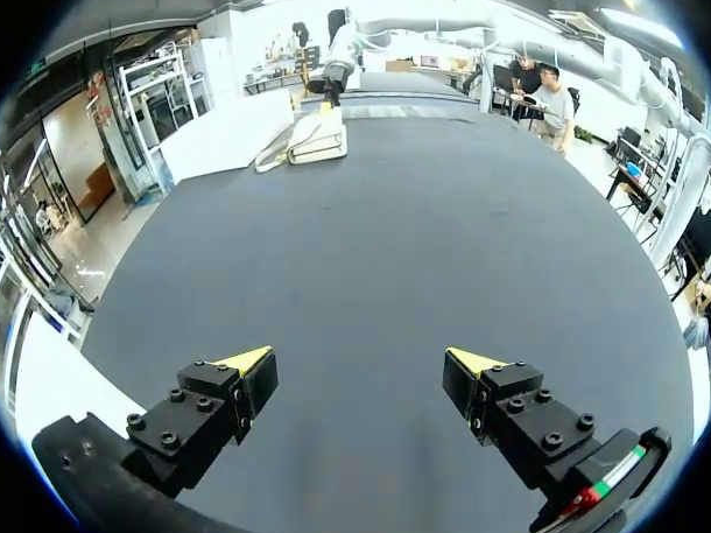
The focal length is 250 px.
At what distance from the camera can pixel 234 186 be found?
525mm

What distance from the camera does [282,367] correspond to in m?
0.24

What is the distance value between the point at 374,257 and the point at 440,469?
10.77 inches

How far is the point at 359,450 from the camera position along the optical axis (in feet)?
0.60

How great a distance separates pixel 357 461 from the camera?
177 millimetres

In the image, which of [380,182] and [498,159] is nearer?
[380,182]

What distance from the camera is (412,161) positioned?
0.52 meters

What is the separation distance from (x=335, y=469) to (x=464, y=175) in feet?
1.82

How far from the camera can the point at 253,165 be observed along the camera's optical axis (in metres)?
0.59

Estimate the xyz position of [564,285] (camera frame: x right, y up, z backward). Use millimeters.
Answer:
(318, -28, -275)

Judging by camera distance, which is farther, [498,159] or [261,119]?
[261,119]

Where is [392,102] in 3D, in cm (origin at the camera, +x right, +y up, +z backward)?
(18.9, 86.1, -107.7)

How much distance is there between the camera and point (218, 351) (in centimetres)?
25.7

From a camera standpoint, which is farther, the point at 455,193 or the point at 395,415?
the point at 455,193

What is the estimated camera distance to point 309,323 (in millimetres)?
279

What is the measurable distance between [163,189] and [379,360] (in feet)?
11.20

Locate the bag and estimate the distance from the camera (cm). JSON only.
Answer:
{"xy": [315, 138], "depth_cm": 53.0}

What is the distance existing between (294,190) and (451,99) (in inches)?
47.70
